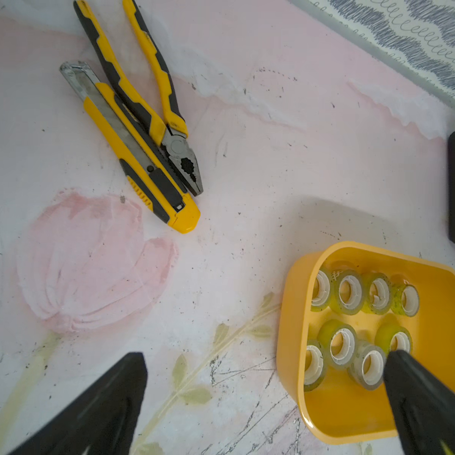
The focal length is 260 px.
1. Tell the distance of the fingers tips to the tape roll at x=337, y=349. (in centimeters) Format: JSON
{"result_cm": 23.7}
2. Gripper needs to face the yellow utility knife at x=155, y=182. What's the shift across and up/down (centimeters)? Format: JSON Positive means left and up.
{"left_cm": 9.4, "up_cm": 1.7}
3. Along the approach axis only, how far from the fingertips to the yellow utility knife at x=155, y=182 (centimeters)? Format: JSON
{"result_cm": 14.6}
